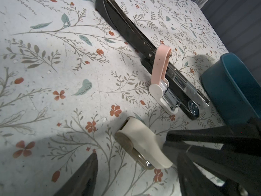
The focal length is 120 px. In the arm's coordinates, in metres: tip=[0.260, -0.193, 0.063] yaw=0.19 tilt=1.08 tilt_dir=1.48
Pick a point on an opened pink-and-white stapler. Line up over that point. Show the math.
Opened pink-and-white stapler: pixel (159, 72)
Spot straight below the gripper: (115, 162)
Offset right in the image ~ 0.042 m
Offset up in the image ~ 0.108 m
Image right, in the arm's axes = (cos(yaw), sin(yaw)) = (cos(0.19), sin(0.19)) = (0.982, 0.189)
Image up, in the arm's axes = (-sin(yaw), cos(yaw)) = (-0.189, 0.982)
Move = offset right * image right + offset up * image up = 0.042 * (0.982, 0.189) + 0.108 * (-0.189, 0.982) = (0.021, 0.114) m
Goal = tip + move = (0.260, -0.193) + (0.021, 0.114) = (0.281, -0.079) m
Length of the move = sqrt(0.021**2 + 0.114**2) = 0.116 m
Lined up already (within 0.02 m)? 0.116 >= 0.02, so no
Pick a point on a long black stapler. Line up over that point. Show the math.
Long black stapler: pixel (128, 35)
Spot straight below the gripper: (115, 162)
Offset right in the image ~ 0.000 m
Offset up in the image ~ 0.189 m
Image right, in the arm's axes = (cos(yaw), sin(yaw)) = (cos(0.19), sin(0.19)) = (0.982, 0.189)
Image up, in the arm's axes = (-sin(yaw), cos(yaw)) = (-0.189, 0.982)
Move = offset right * image right + offset up * image up = 0.000 * (0.982, 0.189) + 0.189 * (-0.189, 0.982) = (-0.036, 0.186) m
Goal = tip + move = (0.260, -0.193) + (-0.036, 0.186) = (0.224, -0.007) m
Length of the move = sqrt((-0.036)**2 + 0.186**2) = 0.189 m
Lined up already (within 0.02 m)? 0.189 >= 0.02, so no
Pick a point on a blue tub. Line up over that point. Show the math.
Blue tub: pixel (236, 90)
Spot straight below the gripper: (115, 162)
Offset right in the image ~ 0.225 m
Offset up in the image ~ 0.119 m
Image right, in the arm's axes = (cos(yaw), sin(yaw)) = (cos(0.19), sin(0.19)) = (0.982, 0.189)
Image up, in the arm's axes = (-sin(yaw), cos(yaw)) = (-0.189, 0.982)
Move = offset right * image right + offset up * image up = 0.225 * (0.982, 0.189) + 0.119 * (-0.189, 0.982) = (0.198, 0.159) m
Goal = tip + move = (0.260, -0.193) + (0.198, 0.159) = (0.458, -0.034) m
Length of the move = sqrt(0.198**2 + 0.159**2) = 0.254 m
Lined up already (within 0.02 m)? 0.254 >= 0.02, so no
